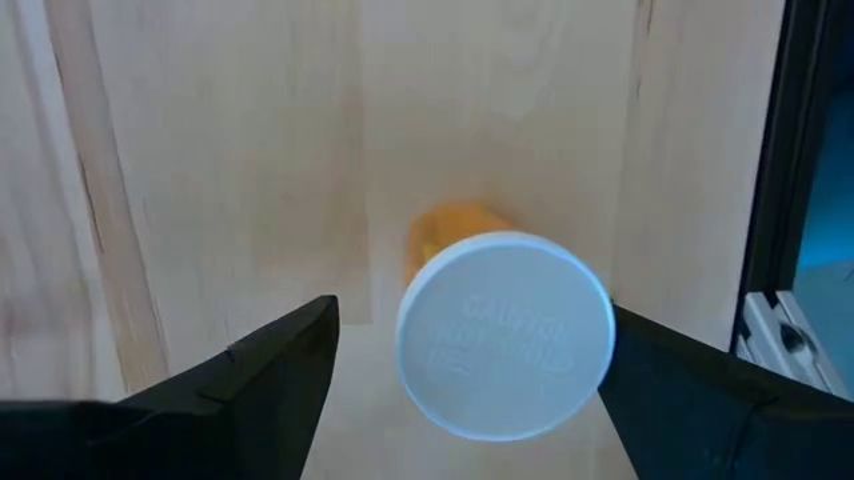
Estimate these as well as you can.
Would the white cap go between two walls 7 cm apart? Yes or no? Yes
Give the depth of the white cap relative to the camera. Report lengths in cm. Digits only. 8.2
